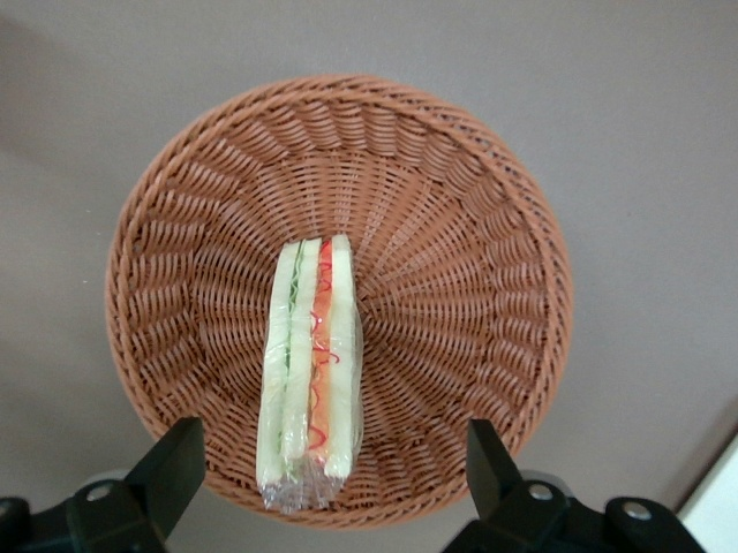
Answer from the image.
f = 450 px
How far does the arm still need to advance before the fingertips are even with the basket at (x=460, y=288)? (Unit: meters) 0.157 meters
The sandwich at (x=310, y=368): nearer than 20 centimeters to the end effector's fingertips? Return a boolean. True
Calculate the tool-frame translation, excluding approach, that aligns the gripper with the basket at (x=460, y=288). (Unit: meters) Right 0.075 meters, up 0.022 meters
